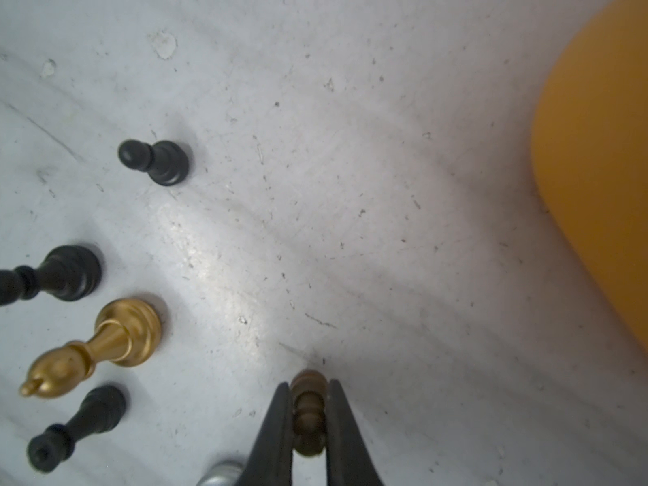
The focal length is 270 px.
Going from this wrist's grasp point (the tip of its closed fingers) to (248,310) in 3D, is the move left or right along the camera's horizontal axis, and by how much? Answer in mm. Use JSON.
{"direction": "left", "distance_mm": 24}

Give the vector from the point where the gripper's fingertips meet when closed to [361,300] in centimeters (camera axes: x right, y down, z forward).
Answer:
(1.9, -3.0, 0.9)

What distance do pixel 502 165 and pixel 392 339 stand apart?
0.229 feet

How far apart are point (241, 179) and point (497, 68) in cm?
9.6

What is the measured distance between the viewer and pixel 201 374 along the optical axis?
0.354 ft

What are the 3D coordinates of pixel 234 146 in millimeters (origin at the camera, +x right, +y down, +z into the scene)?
(-34, -34, 101)

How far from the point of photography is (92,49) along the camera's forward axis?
0.324 ft

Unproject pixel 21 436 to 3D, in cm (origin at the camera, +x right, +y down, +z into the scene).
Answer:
(-13.5, 8.0, 11.2)

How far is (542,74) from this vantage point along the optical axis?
0.317ft

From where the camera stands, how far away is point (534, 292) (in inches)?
4.05

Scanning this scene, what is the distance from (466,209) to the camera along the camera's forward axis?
0.101 m

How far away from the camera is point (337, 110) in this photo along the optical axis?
99 mm

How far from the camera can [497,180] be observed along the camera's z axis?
100mm

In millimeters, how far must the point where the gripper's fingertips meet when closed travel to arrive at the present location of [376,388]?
28

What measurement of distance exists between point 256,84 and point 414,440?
0.140m

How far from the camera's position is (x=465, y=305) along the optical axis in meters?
0.104

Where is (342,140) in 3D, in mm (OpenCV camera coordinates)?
(6, -35, 100)

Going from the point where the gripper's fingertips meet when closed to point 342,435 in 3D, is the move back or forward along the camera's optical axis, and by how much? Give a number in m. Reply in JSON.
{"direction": "back", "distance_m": 0.026}

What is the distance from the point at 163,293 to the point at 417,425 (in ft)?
0.363

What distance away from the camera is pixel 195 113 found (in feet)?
0.328

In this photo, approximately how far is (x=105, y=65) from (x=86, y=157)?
34 millimetres
